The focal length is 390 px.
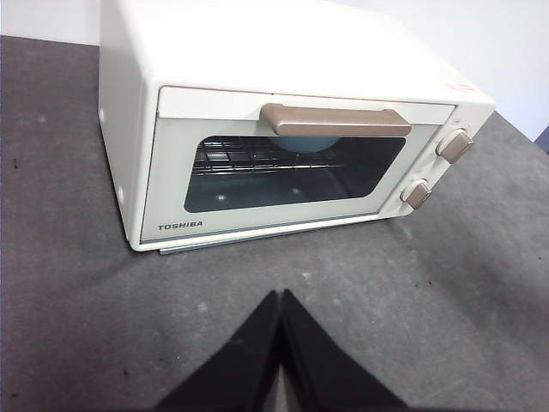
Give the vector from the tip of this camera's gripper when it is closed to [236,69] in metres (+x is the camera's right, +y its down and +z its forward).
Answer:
(-0.033, -0.128, 0.157)

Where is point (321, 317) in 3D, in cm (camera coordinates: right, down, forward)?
(4.2, 11.7, 41.3)

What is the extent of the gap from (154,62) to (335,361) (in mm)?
234

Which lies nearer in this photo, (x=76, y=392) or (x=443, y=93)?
(x=76, y=392)

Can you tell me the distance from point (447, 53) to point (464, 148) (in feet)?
1.822

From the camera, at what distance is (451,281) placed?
520 mm

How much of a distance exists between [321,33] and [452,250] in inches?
14.20

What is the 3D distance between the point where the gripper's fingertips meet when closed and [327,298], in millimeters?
322

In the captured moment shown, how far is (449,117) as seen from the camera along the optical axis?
1.317 feet

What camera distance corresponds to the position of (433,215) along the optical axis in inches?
24.23

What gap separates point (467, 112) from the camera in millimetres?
407

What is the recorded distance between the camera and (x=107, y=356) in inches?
12.52

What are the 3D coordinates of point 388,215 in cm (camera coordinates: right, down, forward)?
(14.3, 1.2, 52.2)

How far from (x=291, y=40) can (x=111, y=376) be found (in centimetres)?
32.2

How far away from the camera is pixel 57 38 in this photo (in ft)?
2.001

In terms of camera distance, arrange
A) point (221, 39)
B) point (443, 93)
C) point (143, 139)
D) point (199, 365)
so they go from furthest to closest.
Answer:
point (443, 93) > point (199, 365) > point (221, 39) > point (143, 139)

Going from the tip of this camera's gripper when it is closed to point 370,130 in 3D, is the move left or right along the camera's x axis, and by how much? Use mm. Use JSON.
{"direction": "right", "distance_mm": 72}

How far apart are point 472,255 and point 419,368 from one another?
238 mm

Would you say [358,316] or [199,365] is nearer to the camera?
[199,365]

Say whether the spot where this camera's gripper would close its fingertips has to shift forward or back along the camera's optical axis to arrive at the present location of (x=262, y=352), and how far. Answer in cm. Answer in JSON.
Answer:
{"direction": "back", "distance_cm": 3.7}

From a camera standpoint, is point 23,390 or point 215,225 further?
point 215,225

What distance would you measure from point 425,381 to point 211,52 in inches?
14.56

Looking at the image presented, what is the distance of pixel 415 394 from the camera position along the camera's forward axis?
38.4 cm

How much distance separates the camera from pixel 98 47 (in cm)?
64.0

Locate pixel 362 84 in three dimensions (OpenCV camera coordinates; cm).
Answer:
(7.0, -10.5, 33.5)

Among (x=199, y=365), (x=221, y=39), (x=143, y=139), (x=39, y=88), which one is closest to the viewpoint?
(x=143, y=139)

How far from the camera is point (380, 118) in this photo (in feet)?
1.093
